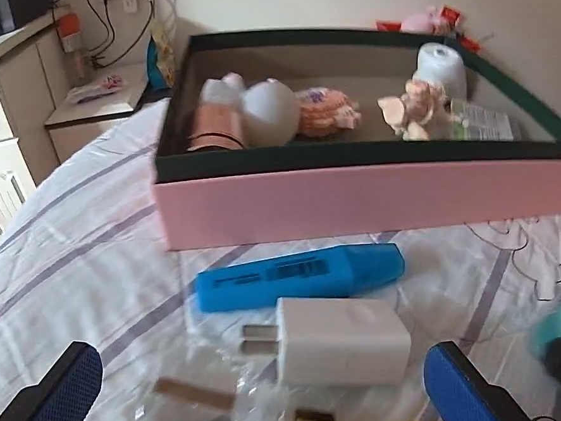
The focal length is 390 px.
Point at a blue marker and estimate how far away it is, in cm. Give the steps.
Pixel: (340, 271)
Opposite edges: (196, 289), (404, 263)
Apparent size = √((404 − 196)² + (289 − 263)²) = 210 px
Actual size ≈ 10.4 cm
Depth = focal length × actual size / apparent size = 390 × 10.4 / 210 = 19.3 cm
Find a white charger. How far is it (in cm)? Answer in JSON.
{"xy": [319, 340], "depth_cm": 13.4}
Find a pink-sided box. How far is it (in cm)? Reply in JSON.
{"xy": [362, 180], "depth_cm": 19.3}
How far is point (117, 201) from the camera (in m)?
0.25
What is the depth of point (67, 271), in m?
0.20
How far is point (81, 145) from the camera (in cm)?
107.7
